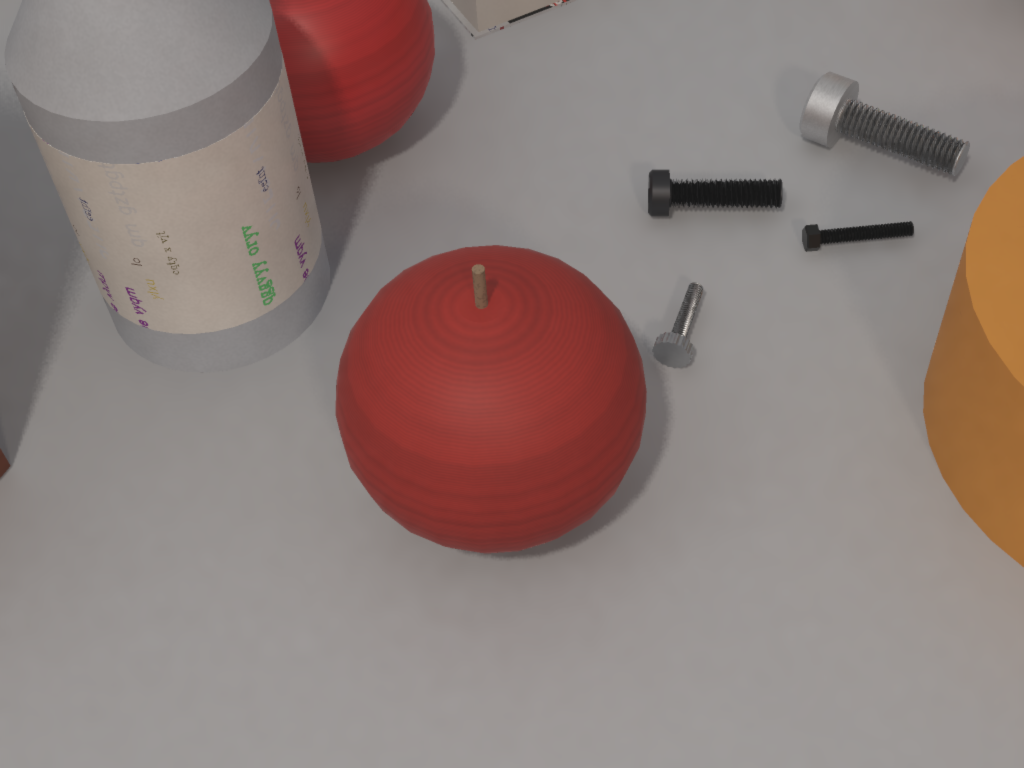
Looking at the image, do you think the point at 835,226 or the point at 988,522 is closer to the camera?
the point at 988,522

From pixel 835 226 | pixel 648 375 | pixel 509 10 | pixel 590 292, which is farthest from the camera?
pixel 509 10

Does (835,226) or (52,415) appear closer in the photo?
(52,415)

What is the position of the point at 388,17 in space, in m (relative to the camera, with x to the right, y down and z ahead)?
(-0.031, -0.093, 0.350)

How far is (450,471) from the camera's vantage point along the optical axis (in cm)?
26.7

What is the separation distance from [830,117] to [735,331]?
7.0cm

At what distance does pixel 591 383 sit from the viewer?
10.63 inches

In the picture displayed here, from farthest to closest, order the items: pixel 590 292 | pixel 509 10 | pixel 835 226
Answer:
pixel 509 10 > pixel 835 226 > pixel 590 292

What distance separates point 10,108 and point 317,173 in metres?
0.101

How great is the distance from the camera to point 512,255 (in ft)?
0.933

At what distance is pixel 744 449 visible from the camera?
321mm

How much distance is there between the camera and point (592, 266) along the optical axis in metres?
0.360

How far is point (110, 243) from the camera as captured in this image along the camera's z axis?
0.311 m

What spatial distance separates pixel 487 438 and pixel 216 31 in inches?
4.01

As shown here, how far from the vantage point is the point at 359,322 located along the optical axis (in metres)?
0.286

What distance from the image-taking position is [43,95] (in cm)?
28.2

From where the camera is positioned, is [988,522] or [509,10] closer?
[988,522]

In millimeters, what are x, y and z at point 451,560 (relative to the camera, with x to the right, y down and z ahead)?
(-14, 39, 307)

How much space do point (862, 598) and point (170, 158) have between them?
17.5cm

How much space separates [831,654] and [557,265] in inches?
3.92

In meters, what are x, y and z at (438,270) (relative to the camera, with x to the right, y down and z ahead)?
(-0.015, -0.023, 0.281)

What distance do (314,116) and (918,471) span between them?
173mm

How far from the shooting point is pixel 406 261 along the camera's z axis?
36.4 centimetres
